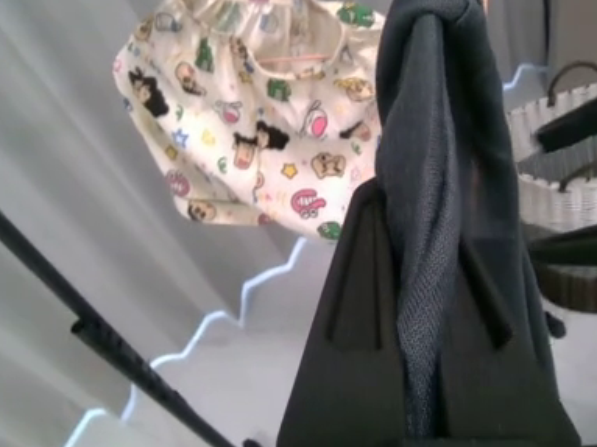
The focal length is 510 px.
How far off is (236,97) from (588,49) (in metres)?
1.534

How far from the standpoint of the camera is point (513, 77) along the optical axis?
2052 mm

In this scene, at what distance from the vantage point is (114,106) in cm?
123.2

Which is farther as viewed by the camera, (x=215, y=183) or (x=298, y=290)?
(x=298, y=290)

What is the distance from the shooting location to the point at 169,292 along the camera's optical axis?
5.028 feet

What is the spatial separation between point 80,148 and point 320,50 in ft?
2.625

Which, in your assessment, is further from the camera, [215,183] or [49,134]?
[49,134]

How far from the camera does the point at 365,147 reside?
2.394 ft

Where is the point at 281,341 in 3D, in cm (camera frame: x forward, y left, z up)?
(150.5, 4.5, -34.9)

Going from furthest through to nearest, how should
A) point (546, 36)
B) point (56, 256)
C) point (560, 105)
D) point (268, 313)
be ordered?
point (546, 36), point (268, 313), point (56, 256), point (560, 105)

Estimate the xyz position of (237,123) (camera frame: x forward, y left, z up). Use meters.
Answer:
(0.743, 0.086, 0.145)

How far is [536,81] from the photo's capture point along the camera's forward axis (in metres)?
1.997

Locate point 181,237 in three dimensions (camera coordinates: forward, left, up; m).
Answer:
(1.481, 0.327, -0.040)

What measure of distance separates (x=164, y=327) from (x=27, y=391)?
37.1cm

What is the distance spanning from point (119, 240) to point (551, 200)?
1064mm

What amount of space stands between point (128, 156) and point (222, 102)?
0.661 m

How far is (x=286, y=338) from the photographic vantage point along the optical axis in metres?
1.507

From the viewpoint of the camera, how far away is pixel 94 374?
1486 mm

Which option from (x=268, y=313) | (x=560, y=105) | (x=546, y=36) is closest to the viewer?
(x=560, y=105)

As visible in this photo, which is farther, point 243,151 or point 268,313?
point 268,313

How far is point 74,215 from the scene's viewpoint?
1.286 metres

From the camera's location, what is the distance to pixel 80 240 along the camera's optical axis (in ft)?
4.332

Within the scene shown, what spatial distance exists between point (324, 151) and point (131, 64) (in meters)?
0.299
